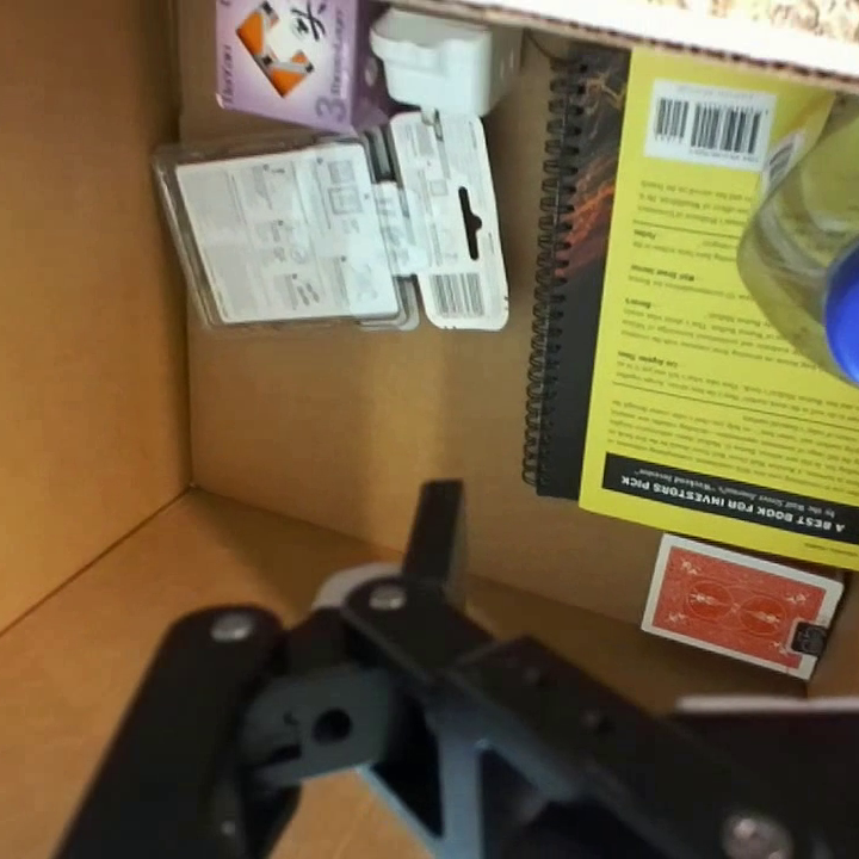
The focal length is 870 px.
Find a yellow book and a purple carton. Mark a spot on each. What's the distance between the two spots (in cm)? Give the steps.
Yellow book: pixel (745, 455), depth ≈ 38.9 cm
Purple carton: pixel (298, 67), depth ≈ 34.7 cm
Offset across the image ≈ 24.2 cm
Depth offset = 38.9 − 34.7 = 4.2 cm
Distance = √(offset across the image² + depth offset²) = √(24.2² + 4.2²) = 24.6 cm
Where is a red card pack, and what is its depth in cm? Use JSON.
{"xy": [734, 604], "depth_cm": 45.3}
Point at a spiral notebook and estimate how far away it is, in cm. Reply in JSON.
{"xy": [591, 73], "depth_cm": 36.9}
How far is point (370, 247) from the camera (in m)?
0.417
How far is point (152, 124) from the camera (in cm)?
42.6
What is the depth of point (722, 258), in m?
0.355
